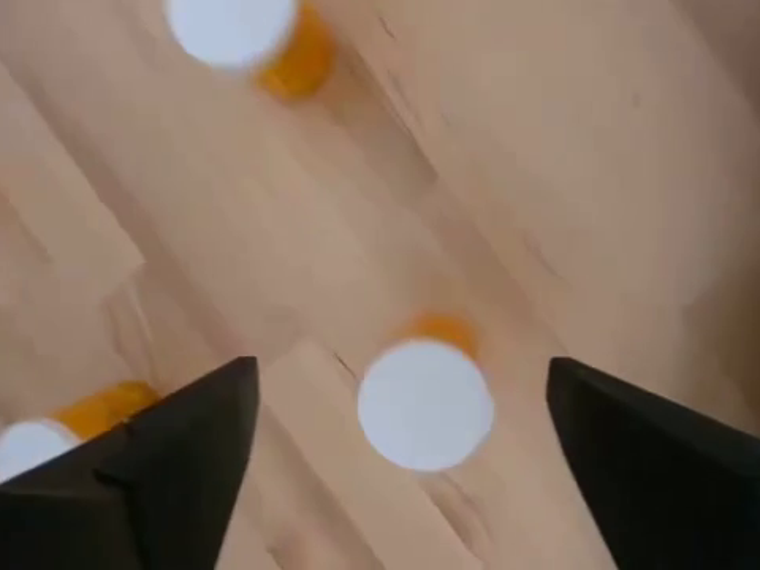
Which image direction, right or left, takes a centred tool away from the bottle located at (260, 40)? -> right
For a viewer looking at a mirror reflection of this photo, which item sits on the right-hand side, the bottle located at (260, 40) or the white cap located at (425, 404)? -> the bottle
